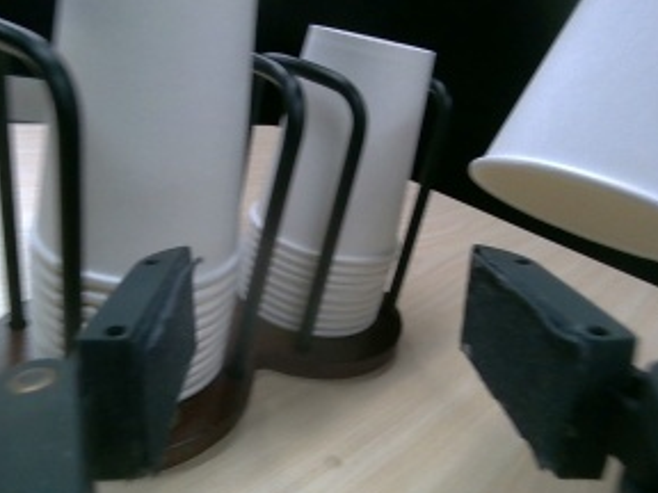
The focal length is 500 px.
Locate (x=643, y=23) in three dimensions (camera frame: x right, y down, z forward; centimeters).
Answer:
(8.0, -5.7, 13.6)

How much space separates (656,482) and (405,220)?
402 mm

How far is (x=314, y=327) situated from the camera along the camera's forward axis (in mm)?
230

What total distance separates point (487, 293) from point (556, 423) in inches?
1.05

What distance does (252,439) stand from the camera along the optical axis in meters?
0.185

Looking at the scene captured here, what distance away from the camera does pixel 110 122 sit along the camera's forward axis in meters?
0.128

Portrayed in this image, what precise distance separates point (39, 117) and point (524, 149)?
1650 mm

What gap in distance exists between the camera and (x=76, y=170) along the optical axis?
0.114 metres

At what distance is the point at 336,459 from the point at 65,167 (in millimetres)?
141

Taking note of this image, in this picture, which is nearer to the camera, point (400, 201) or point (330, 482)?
point (330, 482)

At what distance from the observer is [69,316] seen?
0.418ft

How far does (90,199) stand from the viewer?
13.4cm

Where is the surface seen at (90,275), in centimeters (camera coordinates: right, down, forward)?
(-7.2, 0.9, 14.1)

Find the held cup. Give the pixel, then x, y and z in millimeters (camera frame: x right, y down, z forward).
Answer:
(645, 126), at (75, -29, 126)

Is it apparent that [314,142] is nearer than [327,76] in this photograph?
No

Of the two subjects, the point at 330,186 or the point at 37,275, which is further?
the point at 330,186

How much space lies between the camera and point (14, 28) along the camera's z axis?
110 millimetres

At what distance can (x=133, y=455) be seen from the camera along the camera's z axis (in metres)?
0.071
